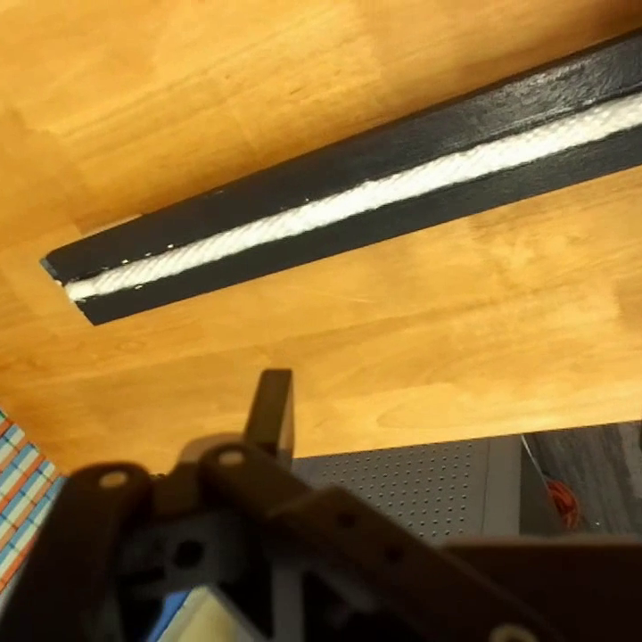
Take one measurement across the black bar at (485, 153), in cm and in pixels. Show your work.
True size ≈ 6.7 cm
Opposite edges: (469, 95), (501, 205)
Size in the image = √((501 − 469)² + (205 − 95)²) = 115 px
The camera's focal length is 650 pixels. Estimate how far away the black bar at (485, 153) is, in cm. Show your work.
Depth = focal length × true size / size in the image = 650 × 6.7 / 115 = 37.9 cm
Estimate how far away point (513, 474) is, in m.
1.34
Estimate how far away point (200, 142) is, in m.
0.47
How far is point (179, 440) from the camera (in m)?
0.70
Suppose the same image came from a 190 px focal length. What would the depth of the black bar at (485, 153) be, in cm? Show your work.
Depth = focal length × true size / size in the image = 190 × 6.7 / 115 = 11.1 cm
